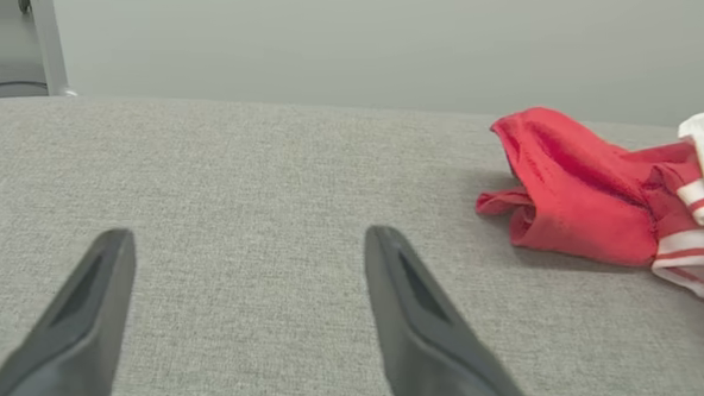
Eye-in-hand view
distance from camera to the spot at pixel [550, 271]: 29.5 cm
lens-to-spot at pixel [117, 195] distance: 30.8 cm
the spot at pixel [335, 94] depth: 68.2 cm
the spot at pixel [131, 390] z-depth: 20.9 cm
